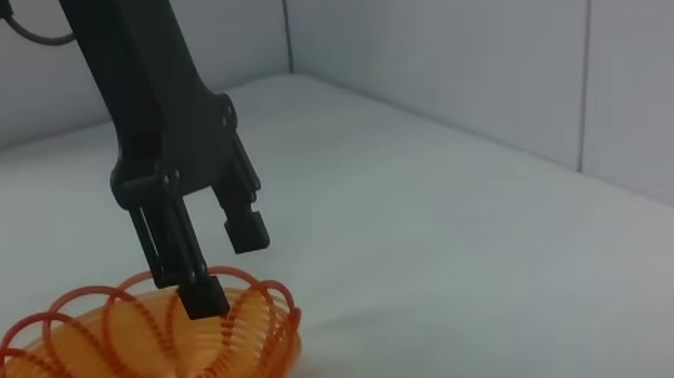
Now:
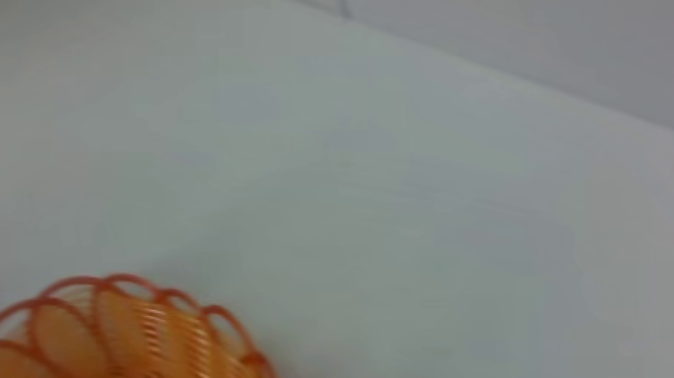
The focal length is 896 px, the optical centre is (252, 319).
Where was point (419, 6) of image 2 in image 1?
[670, 162]
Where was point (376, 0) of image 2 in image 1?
[622, 156]
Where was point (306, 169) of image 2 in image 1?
[532, 271]
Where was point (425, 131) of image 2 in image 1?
[663, 262]
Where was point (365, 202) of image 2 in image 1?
[596, 303]
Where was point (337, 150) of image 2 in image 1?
[566, 262]
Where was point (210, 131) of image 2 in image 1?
[432, 231]
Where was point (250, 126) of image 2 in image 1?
[474, 233]
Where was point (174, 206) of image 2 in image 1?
[388, 277]
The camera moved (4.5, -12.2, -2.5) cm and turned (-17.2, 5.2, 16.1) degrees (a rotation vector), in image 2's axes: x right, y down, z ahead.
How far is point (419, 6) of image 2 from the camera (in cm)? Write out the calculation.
Same point in image 1: (670, 162)
Lens distortion: small
Corrected for the turn = (670, 162) rotated by (17.2, -5.2, -16.1) degrees = (516, -239)
Disparity in y = -239 − 6 = -245 px
Pixels from centre = -239 − 319 = -558 px
Depth = (focal length × move down − pixels from centre × move ahead) ÷ disparity = (896 × (-12.2) − (-558) × (-2.5)) ÷ (-245) = (-10931.2 − 1395) ÷ (-245) = -12326.2 ÷ (-245) = 50.3 cm
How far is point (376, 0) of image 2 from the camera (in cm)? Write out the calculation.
Same point in image 1: (622, 156)
Lens distortion: small
Corrected for the turn = (622, 156) rotated by (17.2, -5.2, -16.1) degrees = (466, -233)
Disparity in y = -233 − 0 = -233 px
Pixels from centre = -233 − 319 = -552 px
Depth = (focal length × move down − pixels from centre × move ahead) ÷ disparity = (896 × (-12.2) − (-552) × (-2.5)) ÷ (-233) = (-10931.2 − 1380) ÷ (-233) = -12311.2 ÷ (-233) = 52.8 cm
